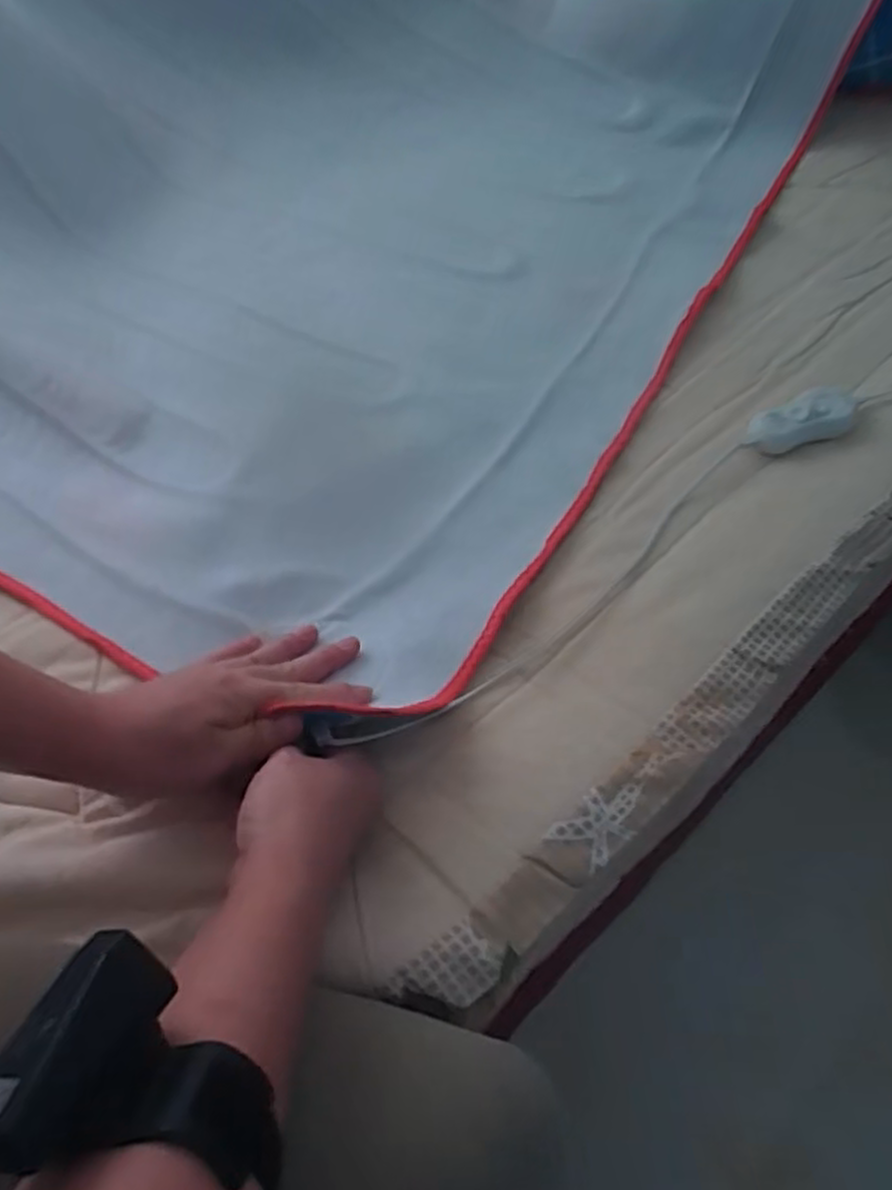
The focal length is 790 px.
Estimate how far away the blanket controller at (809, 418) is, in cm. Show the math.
Edges: (744, 439), (859, 403)
True size ≈ 9.6 cm
Size in pixels = √((859 - 744)² + (439 - 403)²) = 121 px
Distance from the camera = focal length · true size / size in pixels = 790 · 9.6 / 121 = 62.7 cm
